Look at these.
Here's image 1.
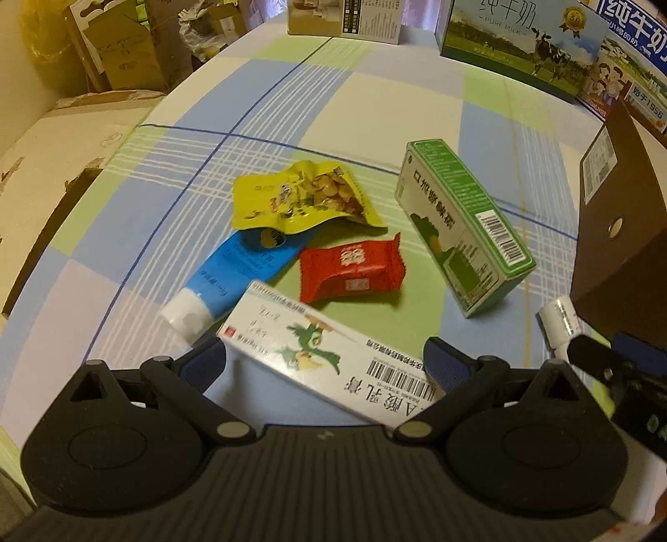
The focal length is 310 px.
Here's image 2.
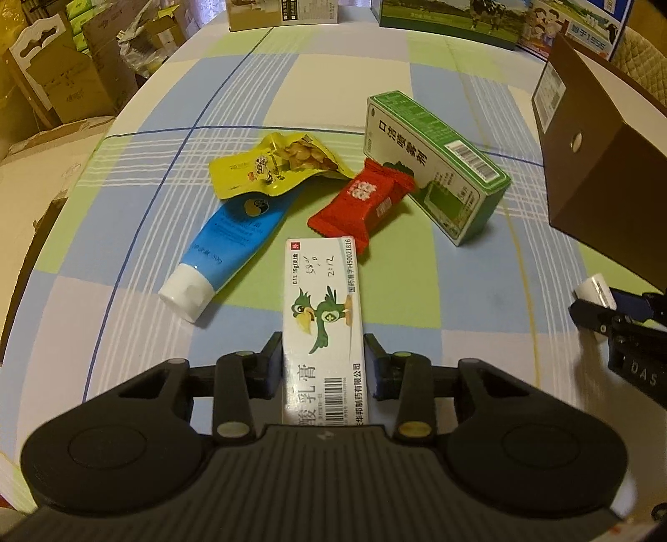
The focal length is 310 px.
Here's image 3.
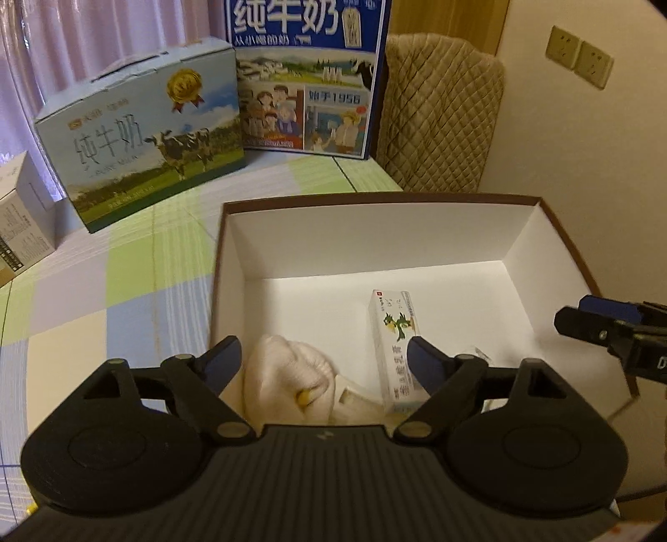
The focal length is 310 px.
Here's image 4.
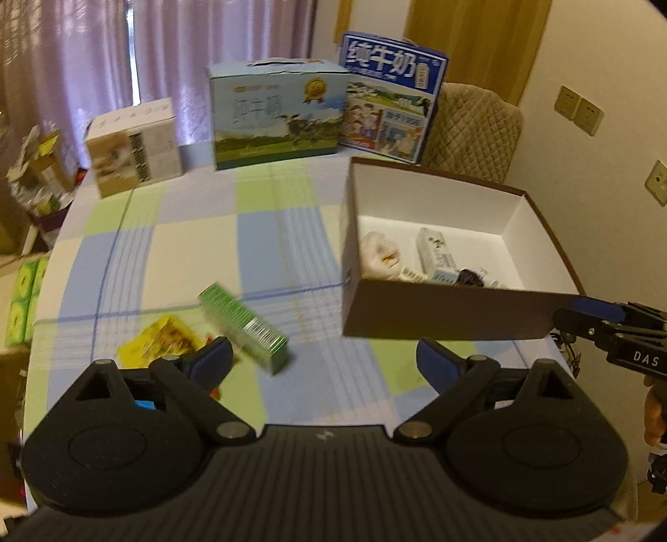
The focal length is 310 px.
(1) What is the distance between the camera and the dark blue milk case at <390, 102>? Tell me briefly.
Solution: Its depth is about 60.8 centimeters.
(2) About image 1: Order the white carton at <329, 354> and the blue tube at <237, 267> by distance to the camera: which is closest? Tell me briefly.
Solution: The white carton.
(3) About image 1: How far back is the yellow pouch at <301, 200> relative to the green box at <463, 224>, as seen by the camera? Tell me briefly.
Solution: by 4.3 centimeters
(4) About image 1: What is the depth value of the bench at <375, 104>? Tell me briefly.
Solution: Roughly 30.5 centimeters from the viewpoint.
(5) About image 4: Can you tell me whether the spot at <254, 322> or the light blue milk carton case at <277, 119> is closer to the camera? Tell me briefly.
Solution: The spot at <254, 322> is the nearer one.
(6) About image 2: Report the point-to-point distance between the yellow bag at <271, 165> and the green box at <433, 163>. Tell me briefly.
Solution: Straight line: 11.2 centimeters.
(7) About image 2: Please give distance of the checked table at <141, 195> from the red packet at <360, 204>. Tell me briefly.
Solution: It's about 18.3 centimeters.
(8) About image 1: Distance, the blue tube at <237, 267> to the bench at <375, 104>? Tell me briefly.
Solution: Straight line: 23.8 centimeters.
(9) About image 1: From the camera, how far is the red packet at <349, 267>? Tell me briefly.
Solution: The red packet at <349, 267> sits about 17.8 centimeters away.
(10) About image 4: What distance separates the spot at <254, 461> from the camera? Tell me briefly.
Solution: Around 5.0 centimeters.
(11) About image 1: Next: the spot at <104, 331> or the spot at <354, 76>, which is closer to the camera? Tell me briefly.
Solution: The closer one is the spot at <104, 331>.
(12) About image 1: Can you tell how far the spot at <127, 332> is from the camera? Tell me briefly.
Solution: 17.6 centimeters.
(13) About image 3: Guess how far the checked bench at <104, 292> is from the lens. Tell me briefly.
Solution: The depth is 31.8 centimeters.
